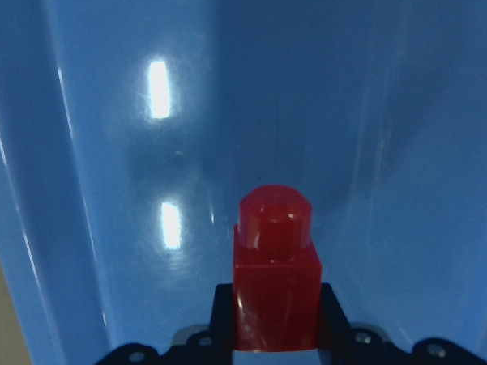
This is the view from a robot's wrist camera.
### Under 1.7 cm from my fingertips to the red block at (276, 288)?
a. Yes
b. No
b

